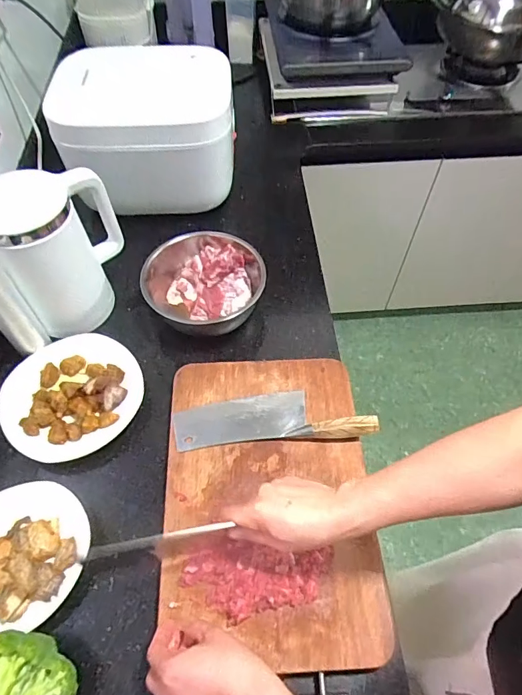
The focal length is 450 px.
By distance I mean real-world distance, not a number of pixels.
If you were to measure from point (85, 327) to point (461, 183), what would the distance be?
1.044 metres

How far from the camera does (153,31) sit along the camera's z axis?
111.2cm

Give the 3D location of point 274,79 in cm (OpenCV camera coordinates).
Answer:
(2.9, -59.4, 99.1)

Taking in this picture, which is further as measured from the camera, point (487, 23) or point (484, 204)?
point (484, 204)

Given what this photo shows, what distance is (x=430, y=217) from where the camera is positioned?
1.336 m

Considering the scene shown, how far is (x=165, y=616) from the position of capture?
50.3 centimetres

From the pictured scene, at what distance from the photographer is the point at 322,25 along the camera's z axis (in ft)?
3.308

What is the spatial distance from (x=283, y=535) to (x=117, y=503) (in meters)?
0.263

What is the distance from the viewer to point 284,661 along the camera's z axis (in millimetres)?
488

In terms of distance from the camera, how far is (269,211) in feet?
3.254

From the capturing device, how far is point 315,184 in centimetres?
115.1

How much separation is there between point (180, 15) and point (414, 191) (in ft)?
2.401

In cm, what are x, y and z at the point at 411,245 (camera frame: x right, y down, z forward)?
(48.3, -32.7, 143.6)

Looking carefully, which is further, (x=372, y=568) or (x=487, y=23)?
(x=487, y=23)

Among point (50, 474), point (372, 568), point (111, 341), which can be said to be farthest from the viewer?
point (111, 341)

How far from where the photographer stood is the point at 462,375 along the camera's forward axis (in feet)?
5.136

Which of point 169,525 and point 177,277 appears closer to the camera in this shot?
point 169,525

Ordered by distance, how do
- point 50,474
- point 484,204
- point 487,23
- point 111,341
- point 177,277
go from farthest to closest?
point 484,204 > point 487,23 > point 177,277 > point 111,341 > point 50,474

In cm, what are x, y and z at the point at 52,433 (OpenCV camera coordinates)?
(-29.5, 12.1, 63.1)

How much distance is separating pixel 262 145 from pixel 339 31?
0.304 m

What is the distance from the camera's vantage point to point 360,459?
61.5cm

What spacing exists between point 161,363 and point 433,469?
1.463 ft

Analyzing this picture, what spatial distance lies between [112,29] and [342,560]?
4.111 ft
